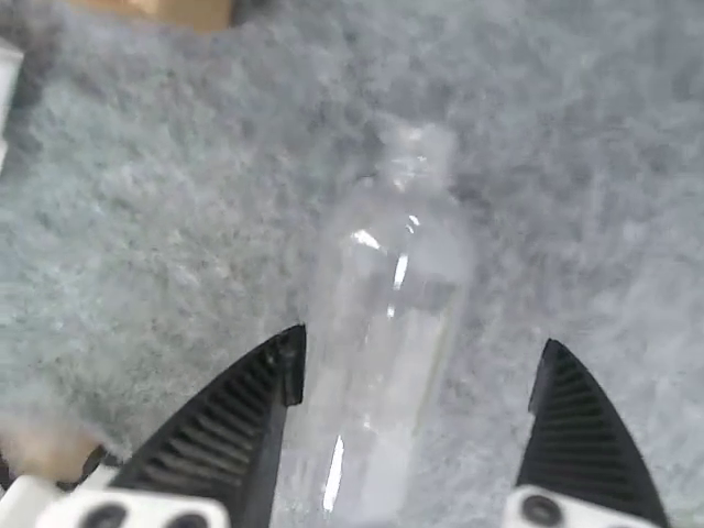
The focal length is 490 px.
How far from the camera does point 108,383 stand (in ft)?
0.572

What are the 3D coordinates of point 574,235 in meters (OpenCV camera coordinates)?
(0.067, -0.009, 0.158)

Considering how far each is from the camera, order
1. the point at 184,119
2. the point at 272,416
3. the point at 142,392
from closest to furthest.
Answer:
the point at 272,416 < the point at 184,119 < the point at 142,392

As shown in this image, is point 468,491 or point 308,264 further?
point 468,491

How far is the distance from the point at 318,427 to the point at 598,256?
0.114 m

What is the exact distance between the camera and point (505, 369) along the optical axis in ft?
0.580

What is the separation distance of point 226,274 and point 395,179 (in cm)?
6.2

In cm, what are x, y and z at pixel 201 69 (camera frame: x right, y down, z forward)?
(-4.4, -5.4, 13.7)

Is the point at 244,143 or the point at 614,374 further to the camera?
the point at 614,374

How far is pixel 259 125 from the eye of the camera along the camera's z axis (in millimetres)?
143

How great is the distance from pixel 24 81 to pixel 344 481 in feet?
0.556

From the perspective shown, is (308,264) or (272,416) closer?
(272,416)

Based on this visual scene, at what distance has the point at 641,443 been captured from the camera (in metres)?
0.191

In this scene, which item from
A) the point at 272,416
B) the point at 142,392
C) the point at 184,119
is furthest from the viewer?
the point at 142,392

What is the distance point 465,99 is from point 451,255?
0.156 feet

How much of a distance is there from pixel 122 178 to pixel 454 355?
121 millimetres

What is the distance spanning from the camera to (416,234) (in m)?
0.156

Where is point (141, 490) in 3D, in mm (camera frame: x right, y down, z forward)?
(-34, 35, 77)

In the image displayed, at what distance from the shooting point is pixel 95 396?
176 millimetres

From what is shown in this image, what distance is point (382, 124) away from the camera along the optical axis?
0.143 metres

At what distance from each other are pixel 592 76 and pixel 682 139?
0.035m

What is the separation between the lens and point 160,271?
159 mm

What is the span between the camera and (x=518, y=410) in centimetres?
18.4
